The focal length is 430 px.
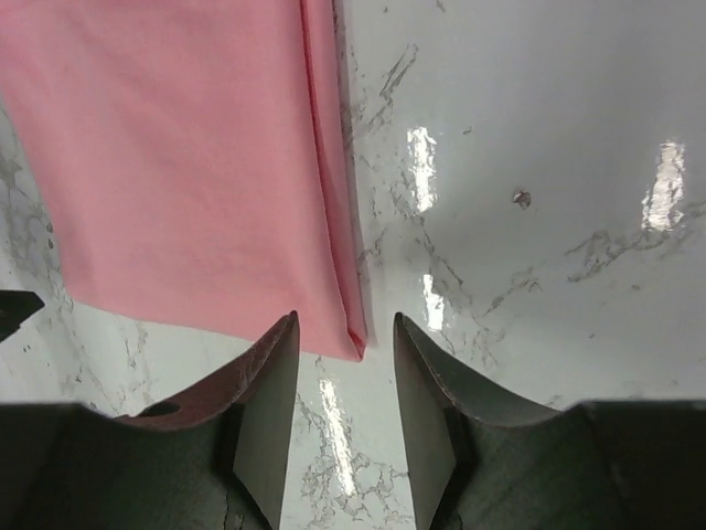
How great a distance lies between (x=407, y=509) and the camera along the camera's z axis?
8.42 inches

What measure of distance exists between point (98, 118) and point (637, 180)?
0.721 feet

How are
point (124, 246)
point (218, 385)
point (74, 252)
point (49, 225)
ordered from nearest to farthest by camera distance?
point (218, 385) < point (124, 246) < point (74, 252) < point (49, 225)

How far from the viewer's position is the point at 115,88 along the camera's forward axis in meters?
0.189

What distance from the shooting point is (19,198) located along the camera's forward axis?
0.947 feet

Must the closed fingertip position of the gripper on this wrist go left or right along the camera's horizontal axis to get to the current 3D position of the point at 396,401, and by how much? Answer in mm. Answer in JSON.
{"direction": "right", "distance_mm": 22}

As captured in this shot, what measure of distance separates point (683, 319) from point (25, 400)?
0.546m

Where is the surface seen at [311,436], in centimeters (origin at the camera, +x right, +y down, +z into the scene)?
(-2.1, 9.1, 22.9)

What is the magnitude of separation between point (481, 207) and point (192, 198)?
4.85 inches

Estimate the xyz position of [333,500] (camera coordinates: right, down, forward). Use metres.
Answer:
(-0.010, 0.132, 0.241)

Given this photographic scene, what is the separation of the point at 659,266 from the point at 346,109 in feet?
0.357

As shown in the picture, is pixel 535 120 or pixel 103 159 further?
pixel 103 159

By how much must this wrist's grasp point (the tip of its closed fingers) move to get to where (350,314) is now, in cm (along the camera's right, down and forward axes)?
(0.2, -0.1, 2.8)

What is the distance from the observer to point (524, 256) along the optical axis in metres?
0.140

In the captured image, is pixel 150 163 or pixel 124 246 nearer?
pixel 150 163

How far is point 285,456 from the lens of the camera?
0.120 metres

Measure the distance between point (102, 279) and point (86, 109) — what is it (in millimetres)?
94

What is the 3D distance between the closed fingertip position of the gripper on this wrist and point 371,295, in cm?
2.9

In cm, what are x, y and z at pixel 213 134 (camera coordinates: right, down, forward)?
(-5.5, -5.2, 17.0)

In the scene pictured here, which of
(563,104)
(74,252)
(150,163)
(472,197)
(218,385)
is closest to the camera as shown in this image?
(218,385)

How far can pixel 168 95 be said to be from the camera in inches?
6.87

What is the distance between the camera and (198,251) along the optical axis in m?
0.200

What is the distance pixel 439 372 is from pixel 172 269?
0.531ft

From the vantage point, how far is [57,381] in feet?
1.240

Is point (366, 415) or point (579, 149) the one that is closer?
point (579, 149)

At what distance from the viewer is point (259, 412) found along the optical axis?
85mm

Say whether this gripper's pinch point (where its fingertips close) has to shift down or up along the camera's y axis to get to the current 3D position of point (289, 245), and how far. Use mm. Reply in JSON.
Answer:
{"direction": "up", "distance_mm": 29}
